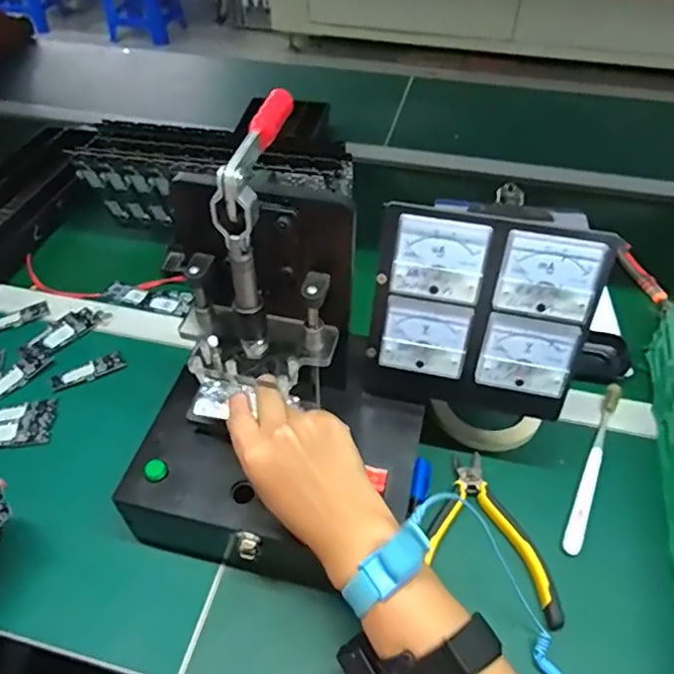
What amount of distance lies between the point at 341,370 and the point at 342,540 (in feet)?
0.539

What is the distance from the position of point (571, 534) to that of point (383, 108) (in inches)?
40.99

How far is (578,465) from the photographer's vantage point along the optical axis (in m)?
0.515

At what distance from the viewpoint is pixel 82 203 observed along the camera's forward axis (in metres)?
0.849

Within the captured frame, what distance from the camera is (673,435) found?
51.4cm

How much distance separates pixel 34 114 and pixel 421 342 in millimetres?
1020

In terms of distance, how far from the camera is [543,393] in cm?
42.6

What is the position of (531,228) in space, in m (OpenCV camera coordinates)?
(0.134, -0.074, 0.384)

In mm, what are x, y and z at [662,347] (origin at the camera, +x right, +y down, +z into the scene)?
(348, 11, 596)

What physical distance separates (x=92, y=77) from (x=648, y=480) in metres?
1.340

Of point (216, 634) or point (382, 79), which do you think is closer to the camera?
point (216, 634)

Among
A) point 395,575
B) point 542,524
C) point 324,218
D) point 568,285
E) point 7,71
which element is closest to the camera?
point 395,575

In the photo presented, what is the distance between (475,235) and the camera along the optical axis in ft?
1.276

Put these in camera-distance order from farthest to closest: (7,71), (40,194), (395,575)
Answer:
(7,71) > (40,194) > (395,575)

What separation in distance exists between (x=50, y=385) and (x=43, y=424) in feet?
0.162

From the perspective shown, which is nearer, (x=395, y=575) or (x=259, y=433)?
(x=395, y=575)

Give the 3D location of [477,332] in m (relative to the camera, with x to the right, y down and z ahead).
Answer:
(0.106, -0.003, 0.419)

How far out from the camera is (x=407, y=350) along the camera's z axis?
0.435m

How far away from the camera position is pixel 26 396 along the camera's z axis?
57.0 centimetres

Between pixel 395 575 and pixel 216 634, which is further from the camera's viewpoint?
pixel 216 634

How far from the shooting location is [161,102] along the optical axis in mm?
1316

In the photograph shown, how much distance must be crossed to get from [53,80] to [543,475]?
130.9 cm

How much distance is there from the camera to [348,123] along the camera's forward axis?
126.7 cm
